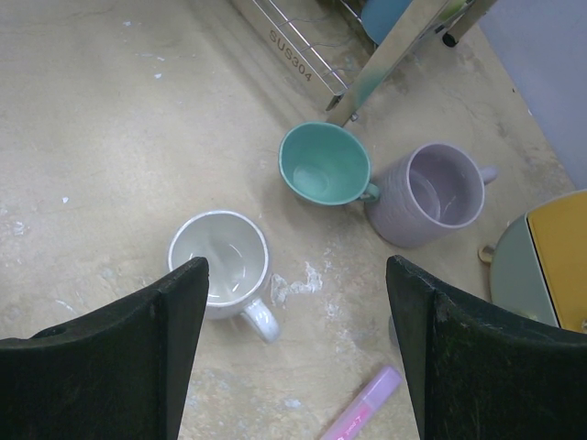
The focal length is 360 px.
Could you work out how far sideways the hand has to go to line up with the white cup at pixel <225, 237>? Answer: 6.9 centimeters left
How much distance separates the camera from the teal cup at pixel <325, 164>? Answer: 40.3 centimeters
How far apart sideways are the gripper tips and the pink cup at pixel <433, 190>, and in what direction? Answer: 16.1 centimeters right
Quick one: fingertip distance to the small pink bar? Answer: 27.3 centimeters
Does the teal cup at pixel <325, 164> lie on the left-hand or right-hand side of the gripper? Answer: Right
